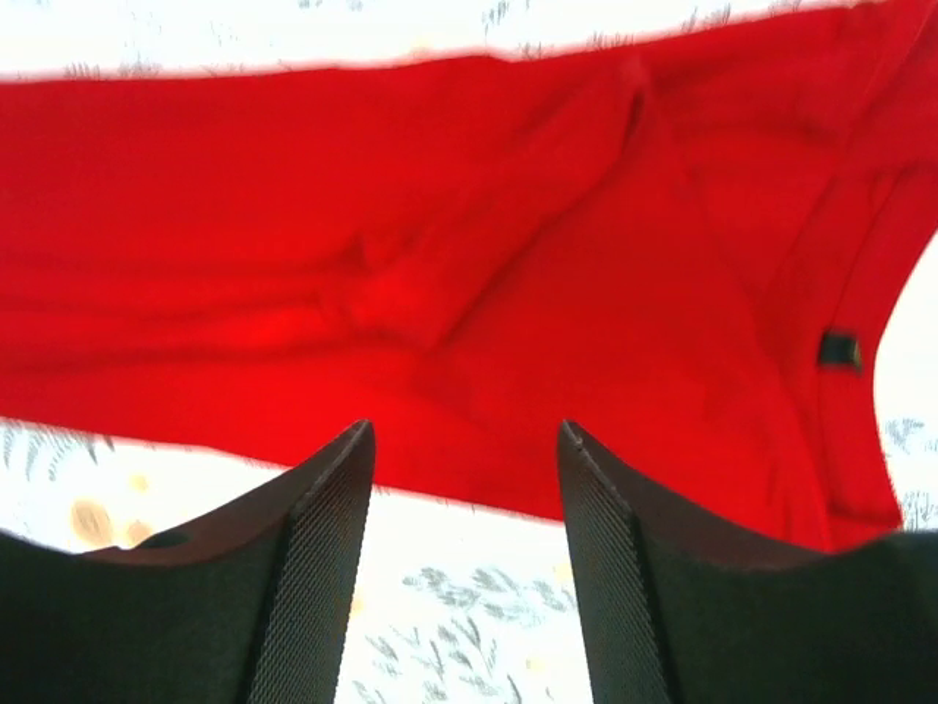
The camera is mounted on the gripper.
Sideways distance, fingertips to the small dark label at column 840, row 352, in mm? Right by 158 millimetres
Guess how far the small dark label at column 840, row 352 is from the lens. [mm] 242 millimetres
